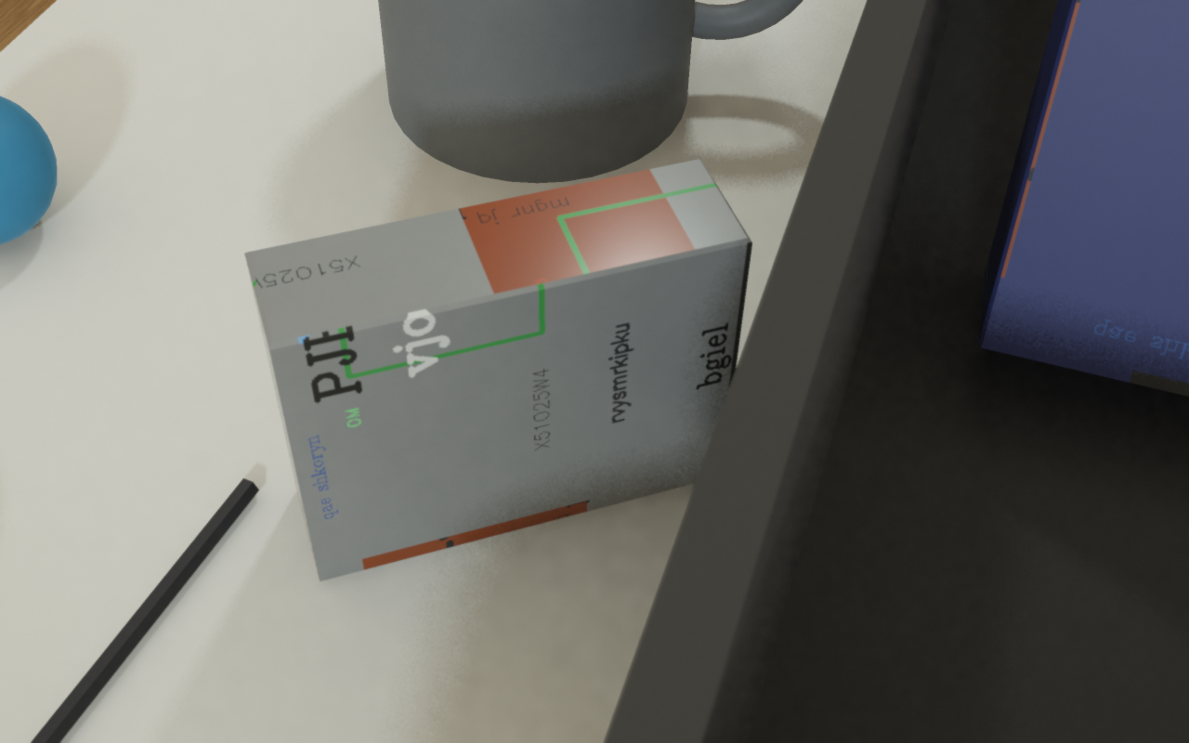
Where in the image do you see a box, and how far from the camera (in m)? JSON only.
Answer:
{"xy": [502, 360], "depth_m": 0.273}

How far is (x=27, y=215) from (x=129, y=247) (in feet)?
0.087

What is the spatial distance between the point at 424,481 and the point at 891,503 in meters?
0.104

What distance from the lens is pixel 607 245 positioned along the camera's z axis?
0.270m

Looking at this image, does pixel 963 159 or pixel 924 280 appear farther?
pixel 963 159

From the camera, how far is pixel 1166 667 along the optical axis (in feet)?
0.953

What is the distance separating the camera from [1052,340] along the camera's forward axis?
0.308 m

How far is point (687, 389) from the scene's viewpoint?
29.8cm

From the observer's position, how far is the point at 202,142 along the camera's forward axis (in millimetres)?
405

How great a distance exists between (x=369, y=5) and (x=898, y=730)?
0.287m

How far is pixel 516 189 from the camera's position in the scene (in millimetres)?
394

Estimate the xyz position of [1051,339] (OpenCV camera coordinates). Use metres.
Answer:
(0.099, -0.007, 0.308)

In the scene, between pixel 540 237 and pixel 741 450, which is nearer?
pixel 741 450

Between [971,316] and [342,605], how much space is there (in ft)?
0.561

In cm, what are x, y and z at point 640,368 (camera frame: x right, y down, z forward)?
(0.9, -0.1, 28.8)

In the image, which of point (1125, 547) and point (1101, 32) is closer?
point (1101, 32)

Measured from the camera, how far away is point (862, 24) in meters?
0.239

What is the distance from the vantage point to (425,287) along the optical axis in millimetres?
261
